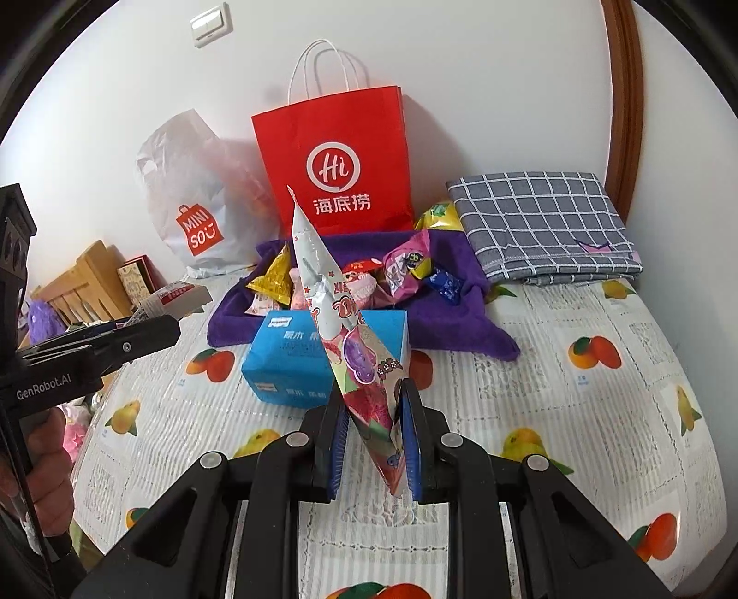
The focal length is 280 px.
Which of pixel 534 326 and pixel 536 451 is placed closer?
pixel 536 451

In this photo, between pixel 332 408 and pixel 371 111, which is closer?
pixel 332 408

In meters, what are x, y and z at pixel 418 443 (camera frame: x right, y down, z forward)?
(0.012, 0.036, 0.072)

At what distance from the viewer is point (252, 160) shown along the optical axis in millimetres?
472

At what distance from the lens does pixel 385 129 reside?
34.2cm

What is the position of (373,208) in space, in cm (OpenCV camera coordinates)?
(-0.2, -16.7, 43.0)

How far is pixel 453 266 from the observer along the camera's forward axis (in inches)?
15.47

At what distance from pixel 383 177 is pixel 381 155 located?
0.114 feet

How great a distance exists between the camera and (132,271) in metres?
0.636

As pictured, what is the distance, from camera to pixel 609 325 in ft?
0.933

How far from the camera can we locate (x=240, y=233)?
444 mm

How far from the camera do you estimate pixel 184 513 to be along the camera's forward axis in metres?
0.044

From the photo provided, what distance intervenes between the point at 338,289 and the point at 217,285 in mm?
474

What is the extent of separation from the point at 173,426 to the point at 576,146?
0.814 m

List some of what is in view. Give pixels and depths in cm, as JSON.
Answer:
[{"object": "long pink snack pouch", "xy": [351, 332], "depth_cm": 9.6}]

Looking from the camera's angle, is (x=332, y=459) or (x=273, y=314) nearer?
(x=332, y=459)

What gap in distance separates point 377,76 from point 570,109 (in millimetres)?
373

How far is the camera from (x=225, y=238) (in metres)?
0.439
